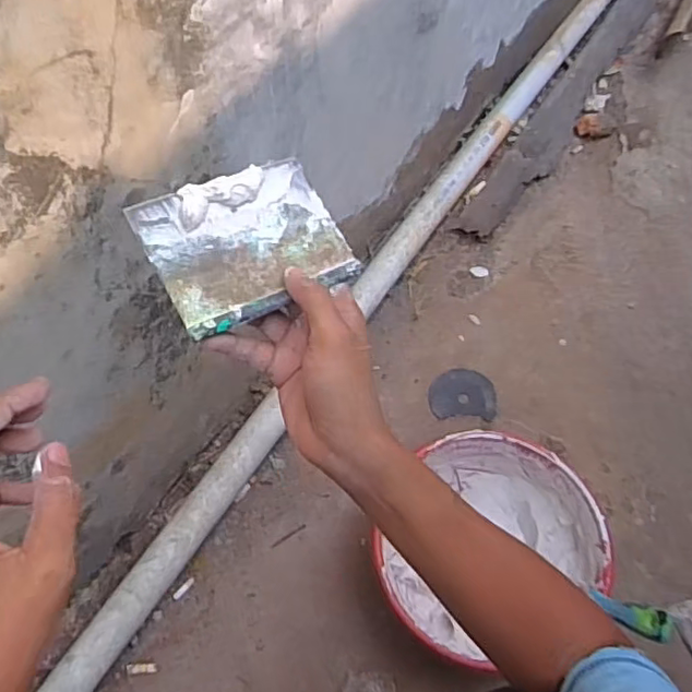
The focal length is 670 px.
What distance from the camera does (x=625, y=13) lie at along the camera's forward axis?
1.34m

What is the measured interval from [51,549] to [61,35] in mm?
304

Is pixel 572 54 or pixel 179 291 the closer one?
pixel 179 291

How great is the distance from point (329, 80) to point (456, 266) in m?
0.42

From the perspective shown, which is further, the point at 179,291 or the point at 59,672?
the point at 59,672

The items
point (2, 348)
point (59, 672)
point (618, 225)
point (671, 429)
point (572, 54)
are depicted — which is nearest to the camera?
point (2, 348)

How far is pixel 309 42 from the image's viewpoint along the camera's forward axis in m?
0.63

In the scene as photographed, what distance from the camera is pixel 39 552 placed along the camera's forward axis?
0.922ft

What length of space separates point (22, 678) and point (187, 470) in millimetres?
581

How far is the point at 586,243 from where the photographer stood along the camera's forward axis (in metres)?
1.07

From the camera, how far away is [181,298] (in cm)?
38.2

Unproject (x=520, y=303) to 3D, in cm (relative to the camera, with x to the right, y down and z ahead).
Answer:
(26.2, -6.3, 100.3)

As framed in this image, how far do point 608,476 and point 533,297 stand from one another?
28.9 cm

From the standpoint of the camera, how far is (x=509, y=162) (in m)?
1.14

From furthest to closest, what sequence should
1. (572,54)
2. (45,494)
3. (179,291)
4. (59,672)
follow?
(572,54) → (59,672) → (179,291) → (45,494)

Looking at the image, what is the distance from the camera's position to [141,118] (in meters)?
0.49

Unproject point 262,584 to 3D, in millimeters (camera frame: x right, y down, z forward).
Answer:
(-100, 286, 797)

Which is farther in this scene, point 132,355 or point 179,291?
point 132,355

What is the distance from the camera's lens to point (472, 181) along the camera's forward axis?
43.08 inches

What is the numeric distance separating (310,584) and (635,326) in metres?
0.60

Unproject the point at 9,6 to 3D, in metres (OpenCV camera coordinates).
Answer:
(-0.185, -0.186, 0.370)

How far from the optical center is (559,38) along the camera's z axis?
1.24 metres

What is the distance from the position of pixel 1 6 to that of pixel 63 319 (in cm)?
23.3
